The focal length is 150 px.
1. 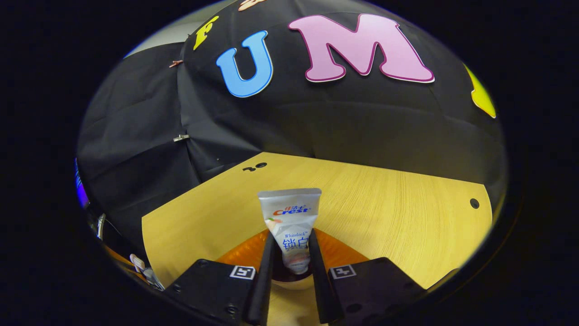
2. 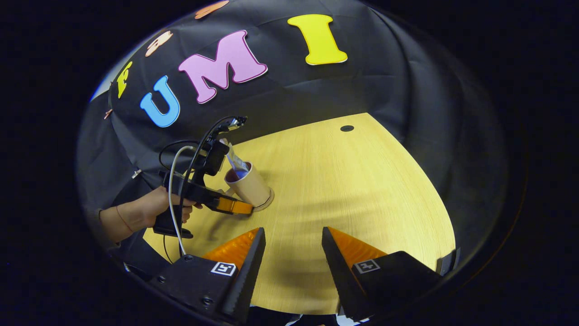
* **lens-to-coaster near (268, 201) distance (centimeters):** 33.8
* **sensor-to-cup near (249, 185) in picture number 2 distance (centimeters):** 30.4
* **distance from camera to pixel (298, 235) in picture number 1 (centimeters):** 11.0
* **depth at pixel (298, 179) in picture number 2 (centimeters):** 37.0
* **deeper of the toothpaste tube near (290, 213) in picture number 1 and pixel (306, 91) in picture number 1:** pixel (306, 91) in picture number 1
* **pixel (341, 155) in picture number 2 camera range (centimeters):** 38.2
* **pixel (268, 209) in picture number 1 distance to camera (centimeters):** 10.8
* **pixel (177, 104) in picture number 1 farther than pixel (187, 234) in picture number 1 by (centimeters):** 37.6
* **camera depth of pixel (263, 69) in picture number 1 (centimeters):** 40.2
